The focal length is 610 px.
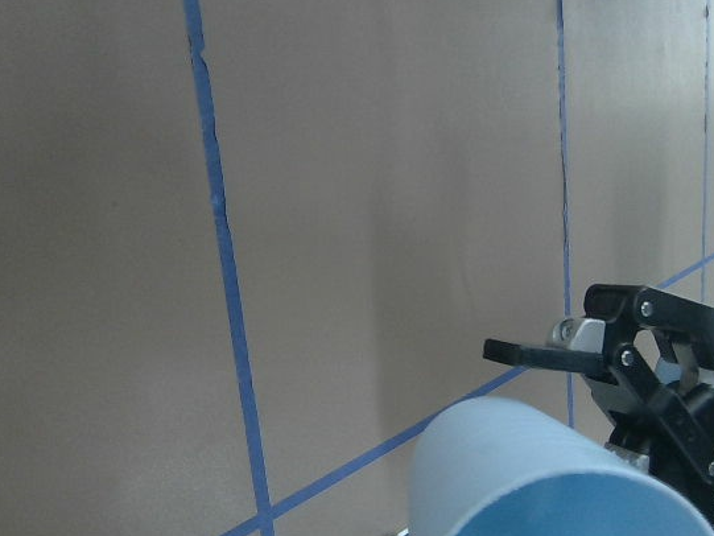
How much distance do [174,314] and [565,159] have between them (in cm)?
43.9

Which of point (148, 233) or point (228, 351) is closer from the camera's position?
point (148, 233)

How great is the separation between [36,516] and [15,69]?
0.219 m

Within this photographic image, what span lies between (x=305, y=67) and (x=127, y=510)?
0.936ft

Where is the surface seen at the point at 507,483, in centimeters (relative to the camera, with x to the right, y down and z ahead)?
(4.1, 5.8, 16.5)

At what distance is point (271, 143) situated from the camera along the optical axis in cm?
38.5

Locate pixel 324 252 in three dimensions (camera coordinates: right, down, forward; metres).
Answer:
(-0.023, -0.010, 0.422)

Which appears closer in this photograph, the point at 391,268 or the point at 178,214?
the point at 178,214

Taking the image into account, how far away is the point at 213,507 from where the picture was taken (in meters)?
0.382

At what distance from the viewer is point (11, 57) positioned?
28.7 cm

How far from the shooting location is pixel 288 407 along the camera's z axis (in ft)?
1.358

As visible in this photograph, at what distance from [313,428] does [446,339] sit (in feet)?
0.489

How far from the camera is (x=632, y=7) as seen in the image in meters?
0.690

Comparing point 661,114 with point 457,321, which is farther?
point 661,114

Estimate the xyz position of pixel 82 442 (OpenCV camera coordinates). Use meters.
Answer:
(-0.144, 0.092, 0.325)

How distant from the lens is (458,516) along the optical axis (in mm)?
163

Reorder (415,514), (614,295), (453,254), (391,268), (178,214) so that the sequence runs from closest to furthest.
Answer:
(415,514)
(614,295)
(178,214)
(391,268)
(453,254)

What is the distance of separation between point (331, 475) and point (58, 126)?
0.292m

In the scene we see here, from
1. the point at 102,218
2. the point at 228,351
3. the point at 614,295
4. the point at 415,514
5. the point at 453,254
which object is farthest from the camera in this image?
the point at 453,254

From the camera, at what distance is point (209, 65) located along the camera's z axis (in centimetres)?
35.2

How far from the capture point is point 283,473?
416 mm

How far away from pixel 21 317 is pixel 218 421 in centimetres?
13.0

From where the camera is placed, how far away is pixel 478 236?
1.761 ft
